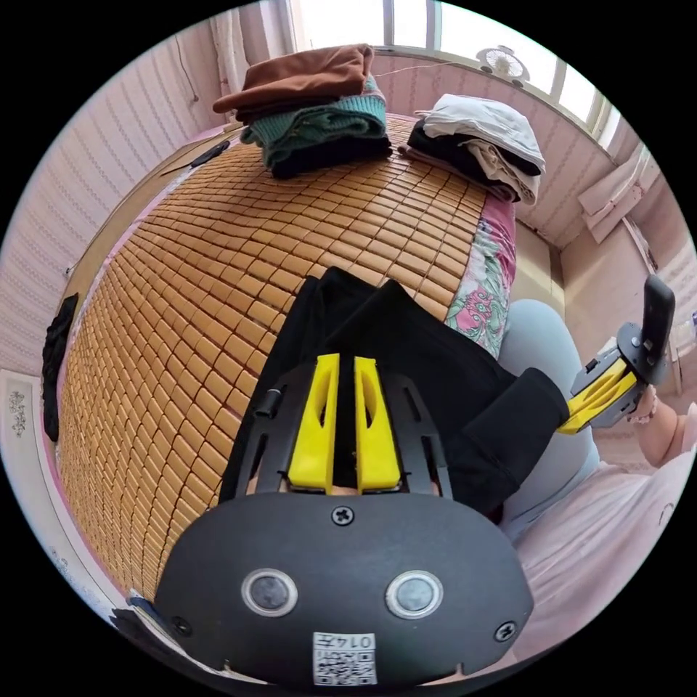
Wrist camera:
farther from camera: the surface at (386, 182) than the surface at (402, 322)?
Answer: Yes
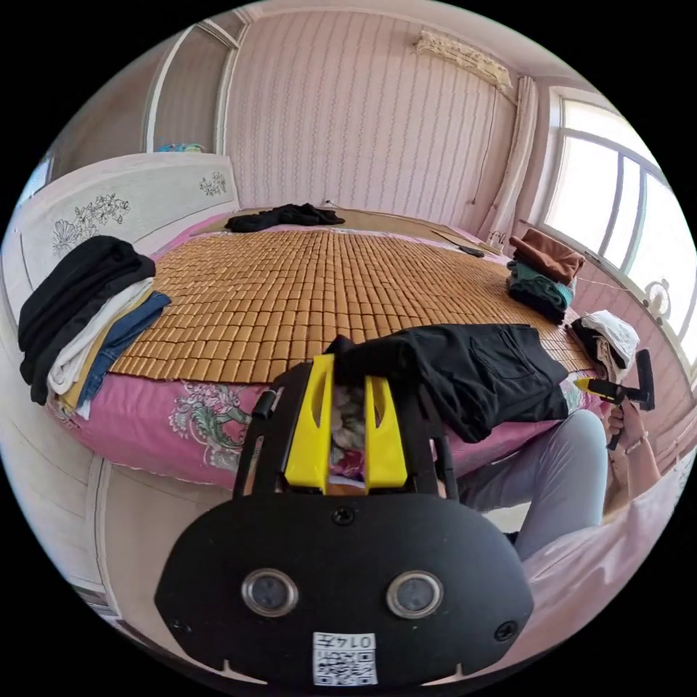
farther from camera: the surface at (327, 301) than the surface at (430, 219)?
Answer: No
